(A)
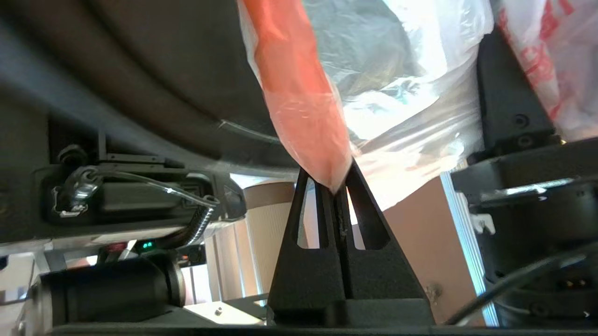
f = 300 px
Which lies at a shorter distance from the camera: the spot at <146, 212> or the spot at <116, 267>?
It's the spot at <146, 212>.
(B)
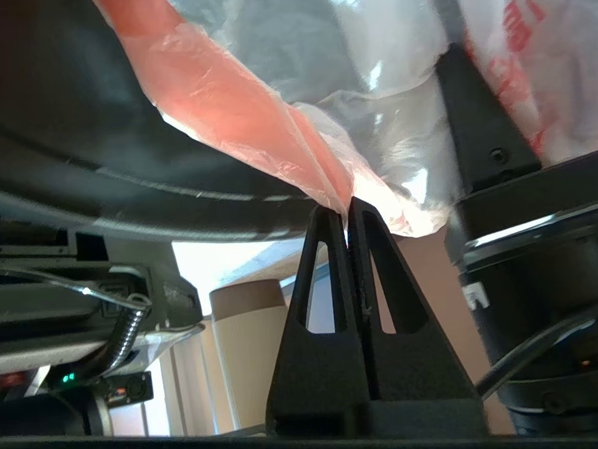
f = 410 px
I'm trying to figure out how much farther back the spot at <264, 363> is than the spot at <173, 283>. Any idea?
It's 88.9 centimeters farther away.
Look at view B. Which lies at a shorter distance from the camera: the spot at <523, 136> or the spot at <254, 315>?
The spot at <523, 136> is nearer.
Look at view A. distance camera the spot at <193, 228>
40.8 centimeters from the camera.
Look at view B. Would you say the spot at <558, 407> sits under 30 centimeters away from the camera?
yes
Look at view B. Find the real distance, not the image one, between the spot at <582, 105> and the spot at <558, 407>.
The distance is about 11.9 centimeters.
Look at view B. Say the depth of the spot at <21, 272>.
The depth is 34.3 centimeters.
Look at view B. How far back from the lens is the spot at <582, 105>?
Around 14.4 centimeters.
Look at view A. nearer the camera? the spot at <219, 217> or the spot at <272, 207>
Closer: the spot at <219, 217>
